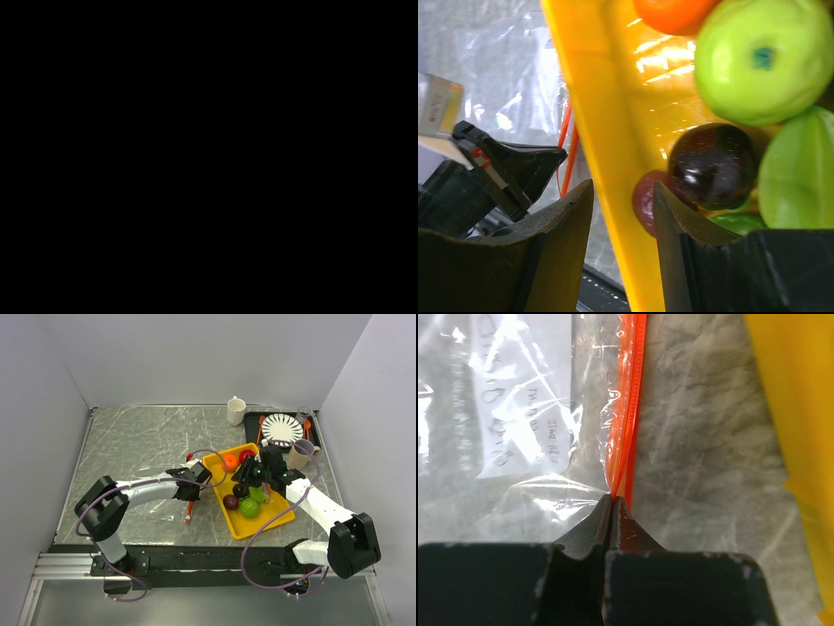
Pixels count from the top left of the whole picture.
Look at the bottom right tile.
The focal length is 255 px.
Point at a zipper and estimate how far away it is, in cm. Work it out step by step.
Position in the image: (629, 411)
Endpoints: (611, 408), (638, 411)
Apparent span = sqrt((638 - 611)**2 + (411 - 408)**2) = 27 px
Actual span ~ 1.6 cm
Depth = focal length * actual span / apparent span = 255 * 1.6 / 27 = 15.1 cm
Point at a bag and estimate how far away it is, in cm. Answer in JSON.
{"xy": [515, 411], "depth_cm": 15.0}
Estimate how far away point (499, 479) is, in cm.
16.6
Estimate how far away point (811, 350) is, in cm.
8.1
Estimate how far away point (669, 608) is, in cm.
2.9
